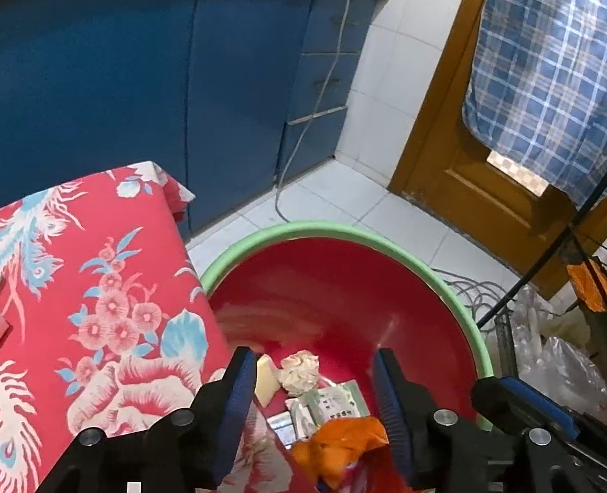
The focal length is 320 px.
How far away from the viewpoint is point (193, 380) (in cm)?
15.8

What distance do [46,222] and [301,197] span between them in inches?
39.81

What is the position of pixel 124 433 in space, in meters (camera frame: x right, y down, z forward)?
(-0.094, 0.094, 0.128)

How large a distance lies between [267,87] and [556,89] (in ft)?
2.99

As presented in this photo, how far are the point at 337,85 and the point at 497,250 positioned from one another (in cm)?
90.7

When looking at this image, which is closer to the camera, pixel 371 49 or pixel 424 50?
pixel 424 50

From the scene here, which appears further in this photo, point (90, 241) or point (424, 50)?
point (424, 50)

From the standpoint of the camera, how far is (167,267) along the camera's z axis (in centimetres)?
20.7

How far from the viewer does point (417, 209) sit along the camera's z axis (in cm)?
129.5

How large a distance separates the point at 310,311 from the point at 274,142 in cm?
77.2

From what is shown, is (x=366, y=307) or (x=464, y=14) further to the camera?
(x=464, y=14)

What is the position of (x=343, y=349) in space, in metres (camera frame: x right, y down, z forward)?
(0.053, 0.137, 0.417)

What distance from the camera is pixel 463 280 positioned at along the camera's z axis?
3.474 feet

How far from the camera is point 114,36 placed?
15.72 inches

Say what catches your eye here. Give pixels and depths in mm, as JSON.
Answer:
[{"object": "red flowery cloth", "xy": [114, 310], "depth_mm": 176}, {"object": "orange wrapper", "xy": [345, 442], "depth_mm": 296}]

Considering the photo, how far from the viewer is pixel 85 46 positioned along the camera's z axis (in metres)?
0.37

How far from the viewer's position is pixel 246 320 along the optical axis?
1.063 ft

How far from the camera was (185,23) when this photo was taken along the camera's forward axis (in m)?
0.49
